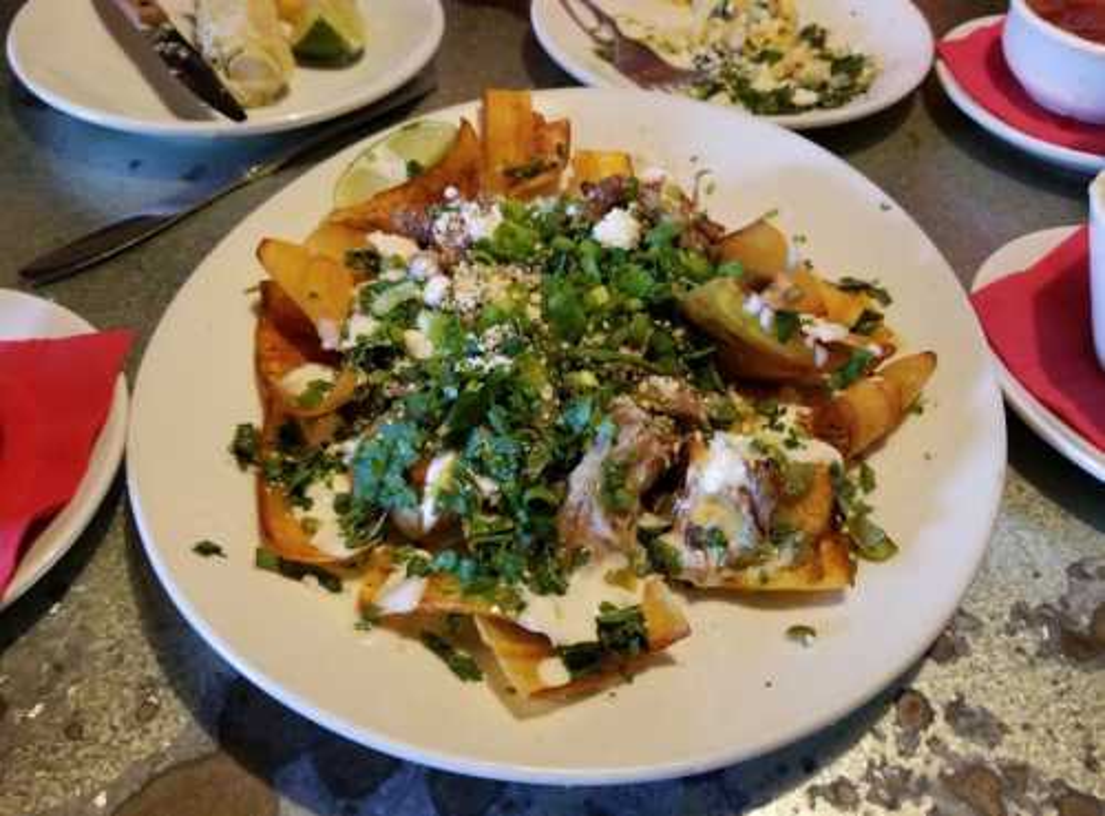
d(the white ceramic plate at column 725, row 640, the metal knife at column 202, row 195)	33.5 cm
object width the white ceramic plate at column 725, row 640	26.7 cm
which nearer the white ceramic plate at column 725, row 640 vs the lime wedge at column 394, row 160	The white ceramic plate
